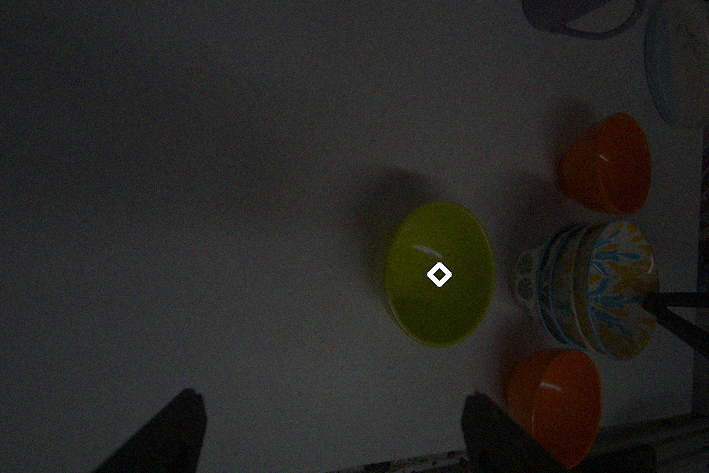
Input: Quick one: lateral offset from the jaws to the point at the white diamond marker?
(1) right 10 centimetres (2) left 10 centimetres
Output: 1
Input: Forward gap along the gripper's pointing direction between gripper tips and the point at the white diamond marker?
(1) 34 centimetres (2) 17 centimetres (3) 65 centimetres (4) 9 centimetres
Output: 2
